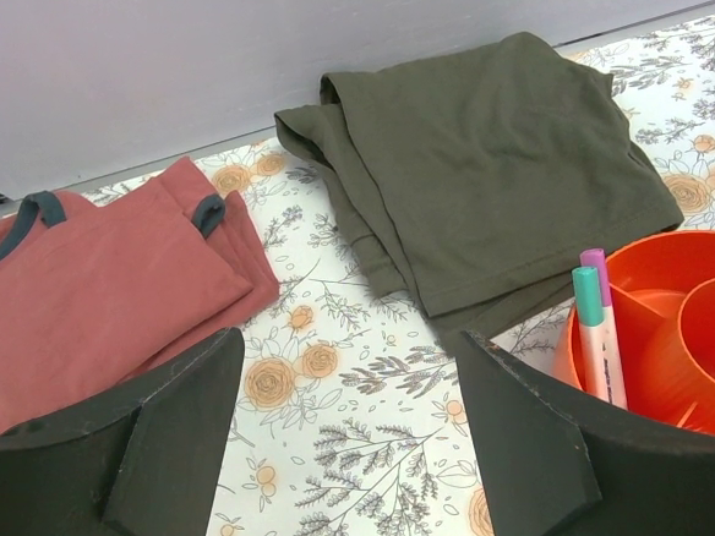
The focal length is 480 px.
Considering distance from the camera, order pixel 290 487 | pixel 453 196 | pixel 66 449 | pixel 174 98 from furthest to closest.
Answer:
pixel 174 98, pixel 453 196, pixel 290 487, pixel 66 449

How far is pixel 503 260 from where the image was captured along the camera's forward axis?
353 mm

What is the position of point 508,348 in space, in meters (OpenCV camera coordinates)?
(0.109, 0.058, 0.346)

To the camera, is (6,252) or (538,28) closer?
(6,252)

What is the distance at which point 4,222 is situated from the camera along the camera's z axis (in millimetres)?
440

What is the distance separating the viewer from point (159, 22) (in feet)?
1.301

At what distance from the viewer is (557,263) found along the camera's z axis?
347 millimetres

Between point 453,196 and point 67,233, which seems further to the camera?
point 67,233

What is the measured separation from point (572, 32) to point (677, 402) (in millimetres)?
412

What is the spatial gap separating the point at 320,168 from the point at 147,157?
21.2 cm

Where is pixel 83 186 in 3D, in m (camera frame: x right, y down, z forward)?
(-0.289, -0.086, 0.503)

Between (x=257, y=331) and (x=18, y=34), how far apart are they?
30.1 cm

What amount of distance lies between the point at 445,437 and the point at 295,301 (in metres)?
0.154

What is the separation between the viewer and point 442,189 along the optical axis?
0.380 metres

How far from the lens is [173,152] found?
502 mm

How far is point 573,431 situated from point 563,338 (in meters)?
0.210

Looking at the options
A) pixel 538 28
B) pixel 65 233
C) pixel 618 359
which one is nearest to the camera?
pixel 618 359

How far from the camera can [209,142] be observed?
1.647 ft

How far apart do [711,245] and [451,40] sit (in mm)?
311

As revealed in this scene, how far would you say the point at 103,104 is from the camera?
0.443m

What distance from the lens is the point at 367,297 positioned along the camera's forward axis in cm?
38.0

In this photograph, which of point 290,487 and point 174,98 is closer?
point 290,487

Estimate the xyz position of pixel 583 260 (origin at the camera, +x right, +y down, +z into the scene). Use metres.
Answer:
(0.123, -0.004, 0.261)
